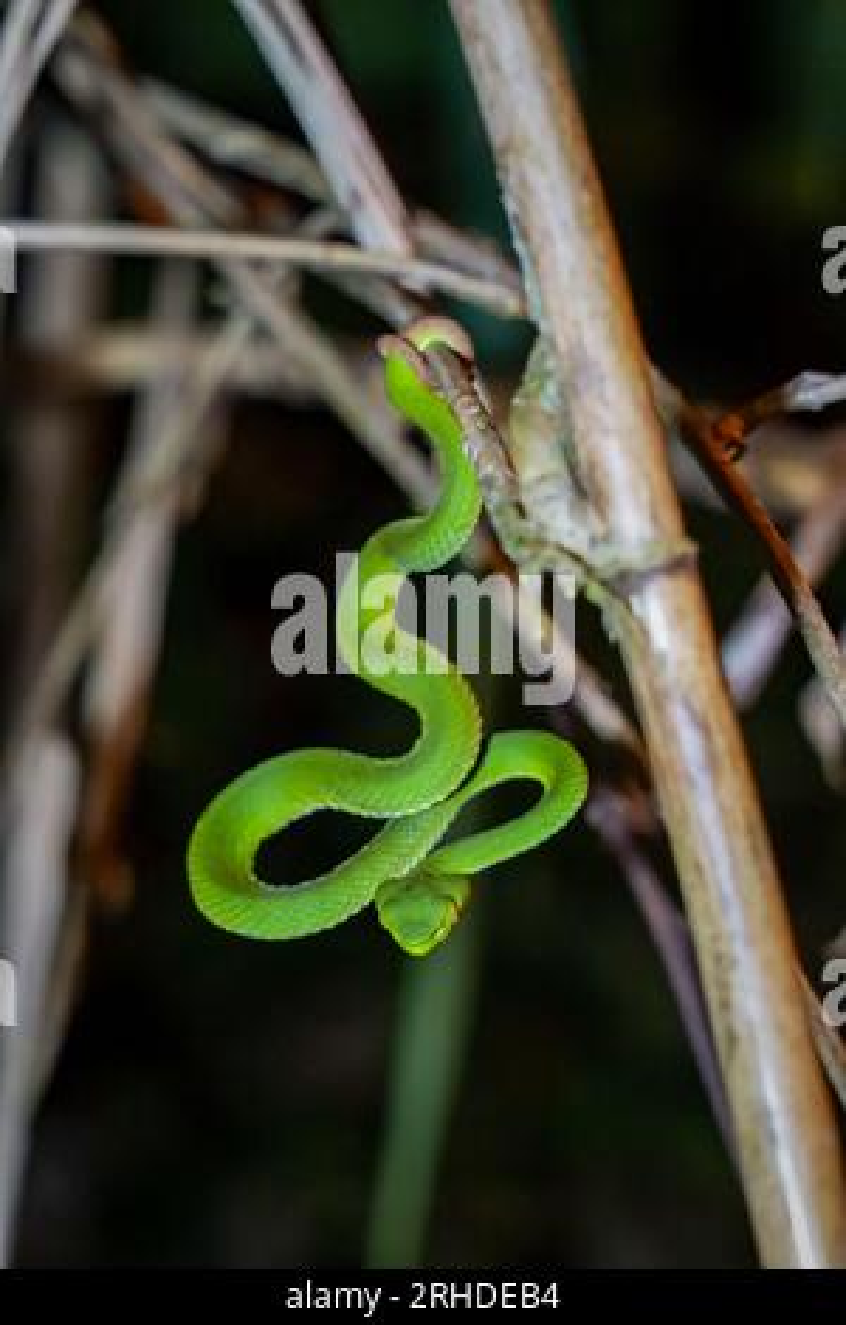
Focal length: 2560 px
**Question:** What is the distance between the green pit viper at (410, 776) and pixel (540, 170), measured point to point?
**Answer:** Approximately 5.9 inches.

**Question:** Are the camera and the green pit viper separated by more than 15 inches? Write 1 for yes and 0 for no.
**Answer:** 1

**Question:** What's the straight distance from pixel (638, 553) over to pixel (774, 996)?
**Answer:** Approximately 4.3 inches.

**Question:** how far away is pixel (638, 553) from the camera in this shot
**Answer:** Approximately 24.1 inches.

**Question:** How far into the scene is pixel (740, 1044), counting from the camera?
**Answer:** Approximately 23.9 inches.

**Question:** How far is pixel (540, 170) from where the picture was taken?
**Answer:** Approximately 24.4 inches.

**Question:** Guess how far pixel (774, 996) is from the lens.
**Answer:** Approximately 23.8 inches.

